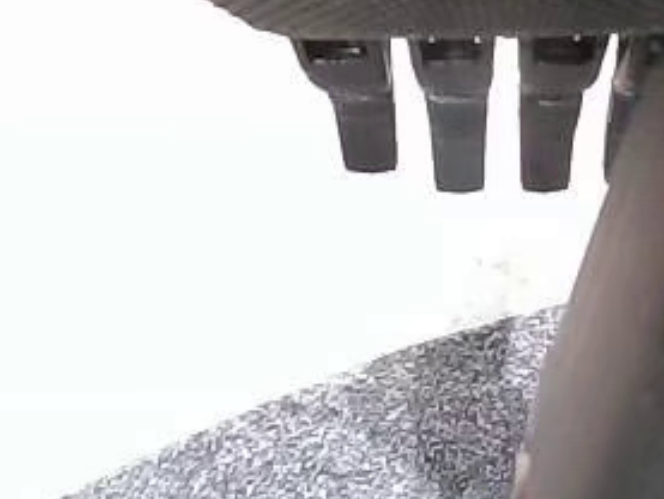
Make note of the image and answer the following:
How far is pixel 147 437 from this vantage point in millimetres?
561

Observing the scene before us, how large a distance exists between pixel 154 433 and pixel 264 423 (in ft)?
0.246

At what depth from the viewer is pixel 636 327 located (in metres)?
0.075

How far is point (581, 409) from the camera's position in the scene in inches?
3.43

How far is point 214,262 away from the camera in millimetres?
586

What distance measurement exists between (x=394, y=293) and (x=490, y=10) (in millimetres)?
483

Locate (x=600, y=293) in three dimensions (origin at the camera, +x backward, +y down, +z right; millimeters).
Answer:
(-83, 6, 32)

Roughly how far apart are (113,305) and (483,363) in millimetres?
274

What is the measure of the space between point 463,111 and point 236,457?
1.440 ft

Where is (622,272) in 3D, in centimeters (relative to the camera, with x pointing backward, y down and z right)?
(-7.7, 0.3, 3.3)

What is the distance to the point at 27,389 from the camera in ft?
1.920

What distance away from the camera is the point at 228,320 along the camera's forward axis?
571mm

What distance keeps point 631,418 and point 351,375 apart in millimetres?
472

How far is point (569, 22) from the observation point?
0.246 feet

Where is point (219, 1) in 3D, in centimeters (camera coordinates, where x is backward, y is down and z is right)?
(-7.8, -2.6, -1.1)

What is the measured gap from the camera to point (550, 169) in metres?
0.174

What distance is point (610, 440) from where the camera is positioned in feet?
0.269
